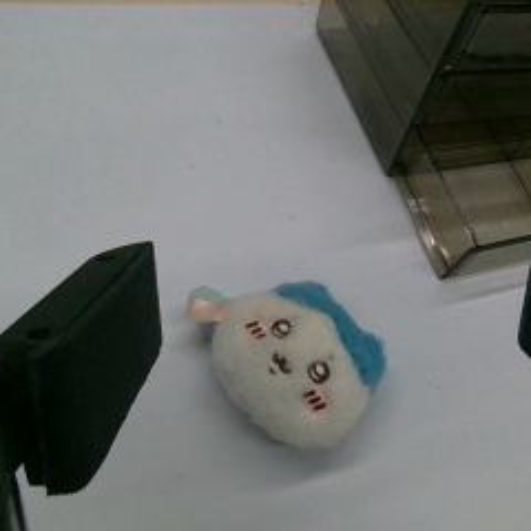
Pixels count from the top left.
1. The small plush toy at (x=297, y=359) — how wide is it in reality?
2.5 inches.
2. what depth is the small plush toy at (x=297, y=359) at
6.6 inches.
